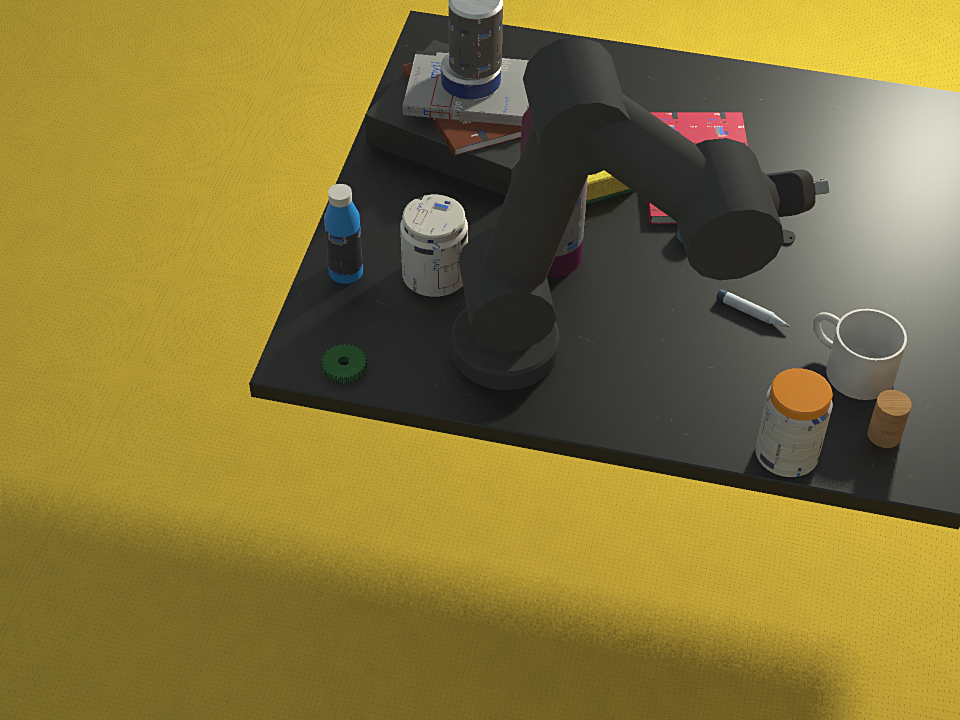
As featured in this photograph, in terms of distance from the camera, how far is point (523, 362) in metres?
2.036

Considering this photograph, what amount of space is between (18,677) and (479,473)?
0.837 meters

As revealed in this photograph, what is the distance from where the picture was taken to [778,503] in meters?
2.819

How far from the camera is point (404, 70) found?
93.34 inches

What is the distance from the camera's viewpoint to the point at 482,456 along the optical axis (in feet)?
9.457

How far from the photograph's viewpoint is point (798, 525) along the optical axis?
9.148 feet

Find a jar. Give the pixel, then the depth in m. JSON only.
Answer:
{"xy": [433, 244], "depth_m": 2.084}

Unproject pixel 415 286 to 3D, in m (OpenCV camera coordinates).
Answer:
(-0.085, -0.097, 2.147)

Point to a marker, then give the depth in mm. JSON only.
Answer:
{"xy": [749, 308], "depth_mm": 2129}

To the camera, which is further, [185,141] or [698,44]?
[698,44]

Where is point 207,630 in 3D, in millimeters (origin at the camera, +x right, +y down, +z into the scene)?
(-442, 438, 2642)

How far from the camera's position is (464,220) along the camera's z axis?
209.6 cm

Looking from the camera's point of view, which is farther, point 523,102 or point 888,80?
point 888,80

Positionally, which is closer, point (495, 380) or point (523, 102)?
point (495, 380)

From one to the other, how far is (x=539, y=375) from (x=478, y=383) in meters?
0.077

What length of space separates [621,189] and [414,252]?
0.351m

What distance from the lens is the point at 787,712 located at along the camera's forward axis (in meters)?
2.551

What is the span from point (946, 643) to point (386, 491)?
3.165 ft

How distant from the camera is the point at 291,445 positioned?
2896mm
